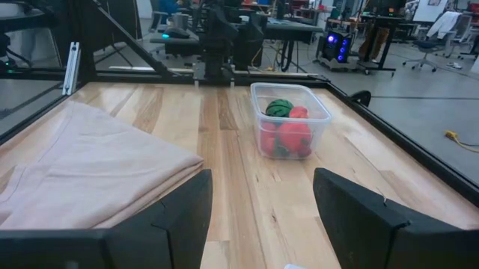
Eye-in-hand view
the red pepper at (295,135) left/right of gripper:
Right.
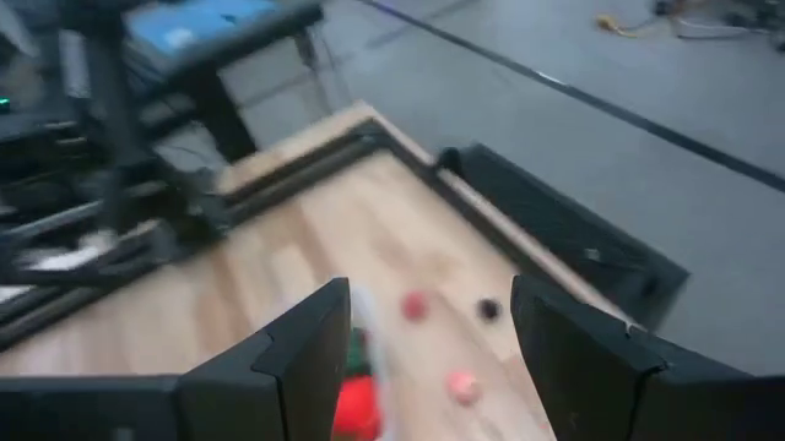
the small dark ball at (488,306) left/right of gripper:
Right.
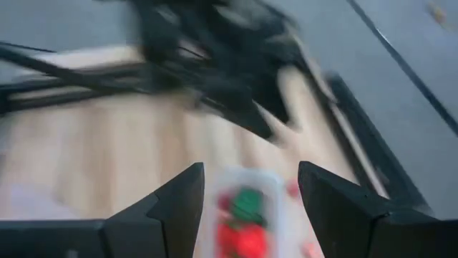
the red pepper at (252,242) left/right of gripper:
Right.
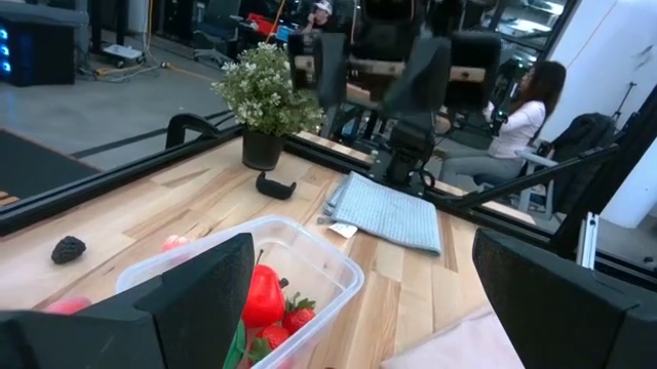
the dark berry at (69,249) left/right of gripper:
Left.
